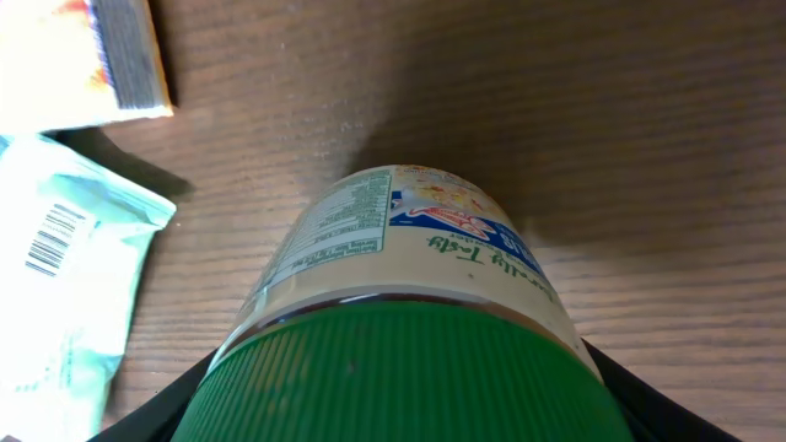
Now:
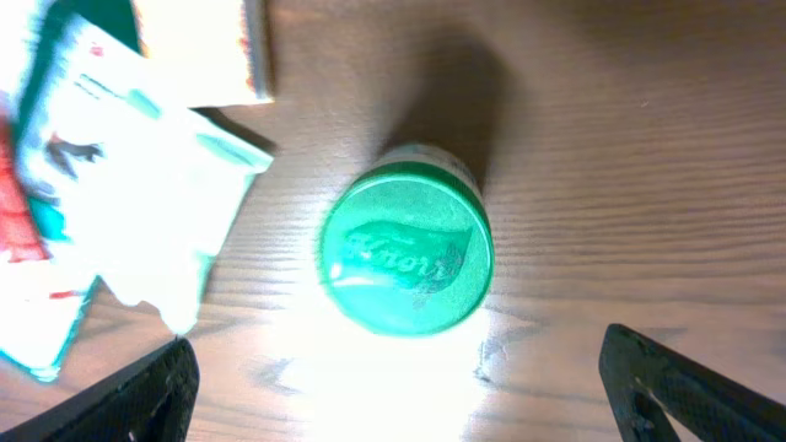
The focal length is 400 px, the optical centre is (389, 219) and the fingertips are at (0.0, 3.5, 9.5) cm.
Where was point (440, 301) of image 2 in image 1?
out of view
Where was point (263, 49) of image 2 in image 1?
[147, 28]
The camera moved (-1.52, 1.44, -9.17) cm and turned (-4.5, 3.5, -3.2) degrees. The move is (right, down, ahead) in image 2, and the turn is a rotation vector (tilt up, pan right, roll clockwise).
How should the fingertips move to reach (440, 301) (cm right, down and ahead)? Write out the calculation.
In image 1: out of view, so can't triangulate
Depth ≈ 14.6 cm
Right of the camera = (x - centre x) × depth / focal length = (440 - 389) × 14.6 / 400 = 1.9 cm
Down from the camera = (y - centre y) × depth / focal length = (301 - 219) × 14.6 / 400 = 3.0 cm
From the fingertips = (right, down, depth) - fingertips = (1.9, 3.0, 14.6) - (0.0, 3.5, 9.5) = (1.9, -0.5, 5.1) cm
Would the fingertips close on that exact spot? no
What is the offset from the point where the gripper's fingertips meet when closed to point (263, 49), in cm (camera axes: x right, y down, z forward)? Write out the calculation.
In image 1: (147, 28)
Lens distortion: small
Without the rotation = (147, 28) rotated by (4.5, -3.5, 3.2) degrees = (113, -36)
Shift in x = 113 - 263 = -150 px
Pixels from centre = 113 - 389 = -276 px
Depth = (focal length × move right - pixels from centre × move ahead) / shift = (400 × (-1.52) - (-276) × (-9.17)) / (-150) = (-608 - 2530.92) / (-150) = -3138.92 / (-150) = 20.9 cm
Right of the camera = (x - centre x) × depth / focal length = (263 - 389) × 20.9 / 400 = -6.6 cm
Down from the camera = (y - centre y) × depth / focal length = (49 - 219) × 20.9 / 400 = -8.9 cm
From the fingertips = (right, down, depth) - fingertips = (-6.6, -8.9, 20.9) - (0.0, 3.5, 9.5) = (-6.6, -12.4, 11.4) cm
Would the fingertips close on that exact spot? no
